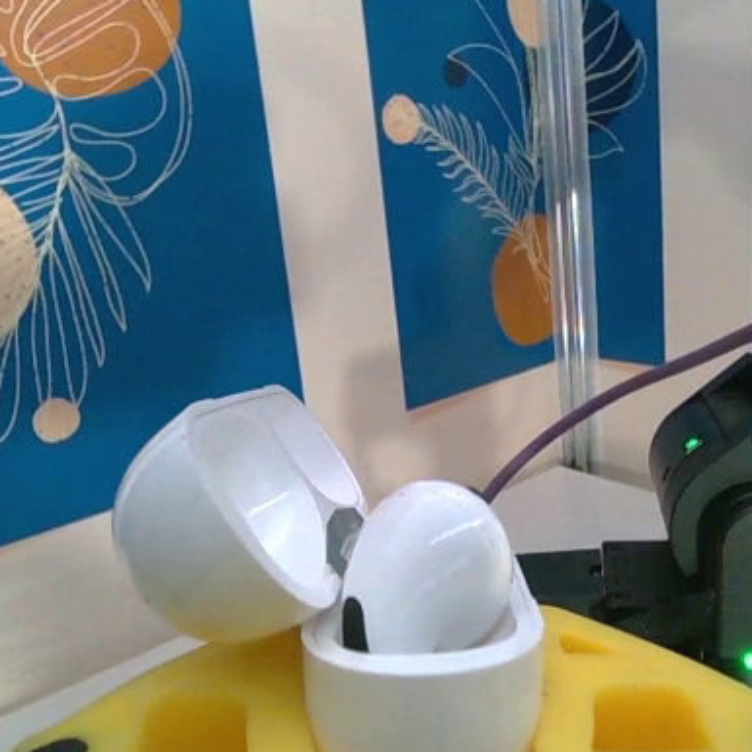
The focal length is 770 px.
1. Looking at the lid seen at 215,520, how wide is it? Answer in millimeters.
20 millimeters
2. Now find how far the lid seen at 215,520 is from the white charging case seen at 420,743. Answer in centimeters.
2.3 centimeters
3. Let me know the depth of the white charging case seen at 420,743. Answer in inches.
2.3 inches
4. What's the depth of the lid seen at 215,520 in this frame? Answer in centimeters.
6.2 centimeters
